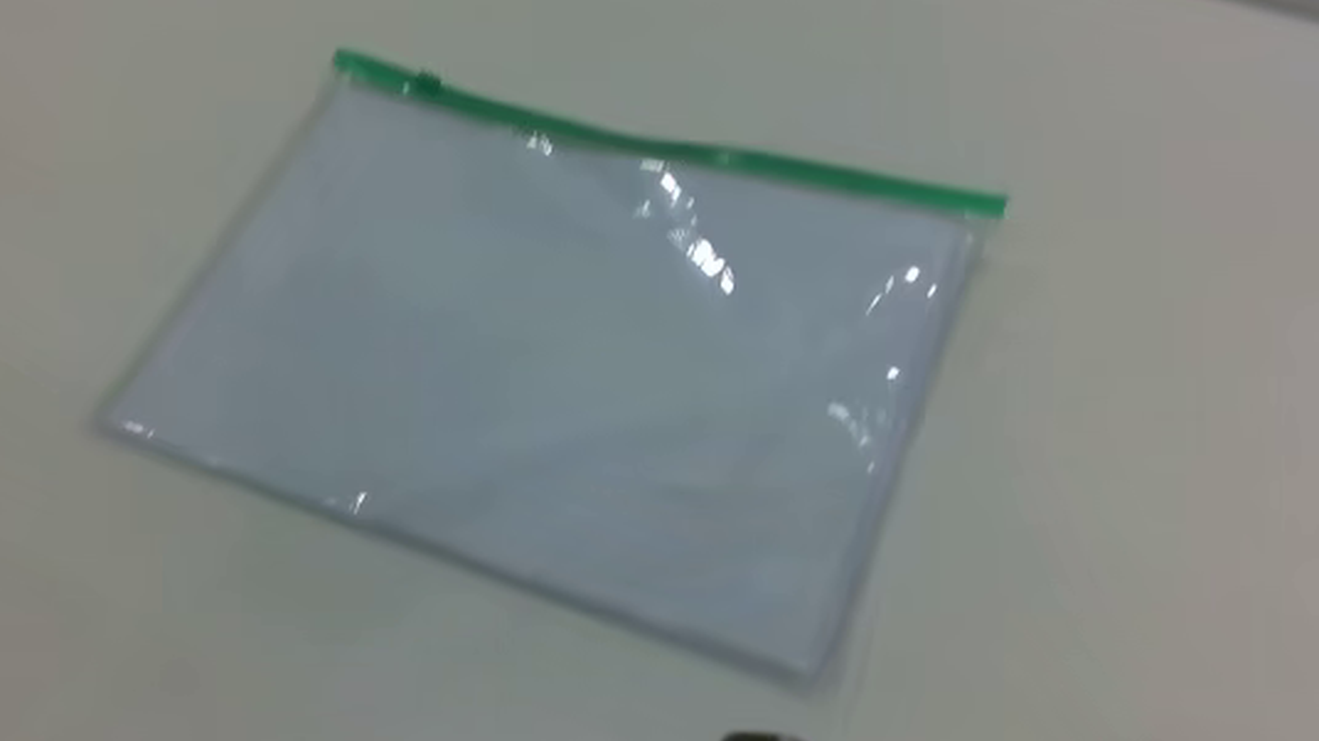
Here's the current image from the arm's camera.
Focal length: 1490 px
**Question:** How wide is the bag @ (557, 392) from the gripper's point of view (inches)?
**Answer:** 12.2

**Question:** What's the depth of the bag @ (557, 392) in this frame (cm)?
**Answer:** 61.9

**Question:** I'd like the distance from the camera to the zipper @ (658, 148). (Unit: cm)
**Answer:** 69.2

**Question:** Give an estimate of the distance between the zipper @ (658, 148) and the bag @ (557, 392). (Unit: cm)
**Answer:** 14.4

